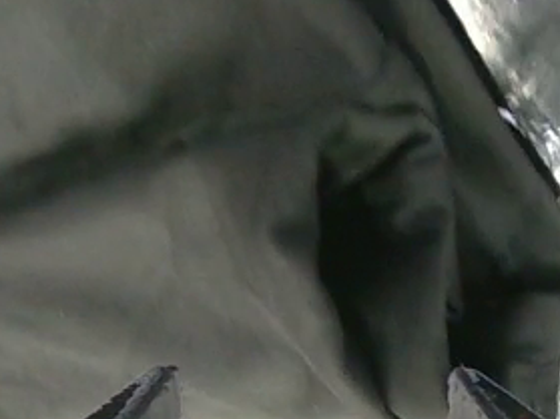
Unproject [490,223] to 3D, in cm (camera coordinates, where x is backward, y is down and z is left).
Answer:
(-18.8, 0.4, -5.1)

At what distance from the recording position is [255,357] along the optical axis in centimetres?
18.5

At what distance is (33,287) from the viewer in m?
0.207

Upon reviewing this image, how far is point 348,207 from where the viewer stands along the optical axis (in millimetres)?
170

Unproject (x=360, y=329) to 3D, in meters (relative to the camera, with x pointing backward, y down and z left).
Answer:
(-0.162, 0.025, -0.017)

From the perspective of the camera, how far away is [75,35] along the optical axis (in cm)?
16.9

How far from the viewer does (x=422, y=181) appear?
0.163m

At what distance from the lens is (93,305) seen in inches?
7.95

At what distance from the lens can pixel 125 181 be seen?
18.0 centimetres

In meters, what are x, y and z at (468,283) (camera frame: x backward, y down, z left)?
(-0.194, 0.019, -0.047)

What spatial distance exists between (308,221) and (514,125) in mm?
49

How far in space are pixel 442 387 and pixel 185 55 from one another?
86 mm

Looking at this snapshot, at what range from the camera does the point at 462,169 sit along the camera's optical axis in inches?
6.92

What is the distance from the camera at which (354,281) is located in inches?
6.62

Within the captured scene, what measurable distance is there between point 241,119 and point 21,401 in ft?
0.402

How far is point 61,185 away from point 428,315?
94 millimetres

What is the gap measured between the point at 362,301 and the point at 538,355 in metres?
0.052
